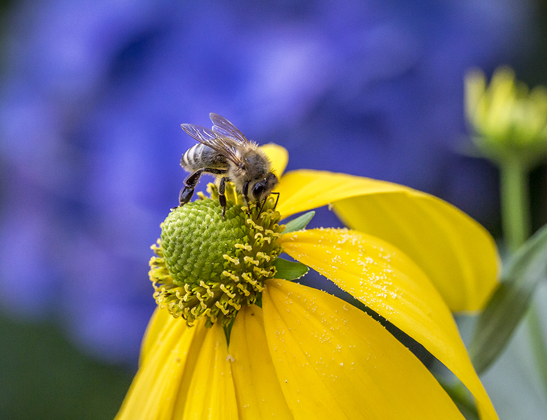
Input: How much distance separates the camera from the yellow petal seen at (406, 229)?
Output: approximately 8.7 centimeters
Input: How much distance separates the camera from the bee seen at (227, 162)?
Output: approximately 8.6 centimeters
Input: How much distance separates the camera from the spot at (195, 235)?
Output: approximately 7.7 centimeters
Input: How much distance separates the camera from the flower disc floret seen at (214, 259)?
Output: approximately 7.8 centimeters
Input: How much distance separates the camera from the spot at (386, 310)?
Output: approximately 6.8 centimeters
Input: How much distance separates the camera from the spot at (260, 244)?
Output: approximately 7.9 centimeters
